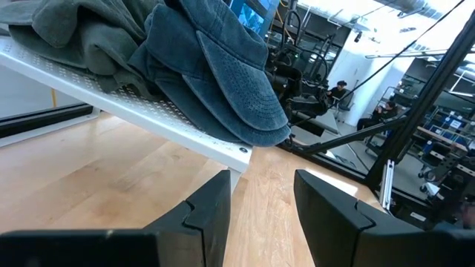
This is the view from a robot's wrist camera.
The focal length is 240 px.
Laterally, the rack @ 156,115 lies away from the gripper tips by 9.6 centimetres to the left.
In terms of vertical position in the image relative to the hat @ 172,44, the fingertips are further down.
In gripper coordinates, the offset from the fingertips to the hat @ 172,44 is 7.7 centimetres to the left, 6.0 centimetres up and 15.6 centimetres forward.
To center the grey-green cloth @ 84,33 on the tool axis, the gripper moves 15.8 centimetres to the left and 7.0 centimetres up.
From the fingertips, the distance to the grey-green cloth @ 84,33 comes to 22.8 centimetres.
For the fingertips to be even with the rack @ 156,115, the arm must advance 14.2 centimetres.
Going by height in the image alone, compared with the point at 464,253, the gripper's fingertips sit higher.
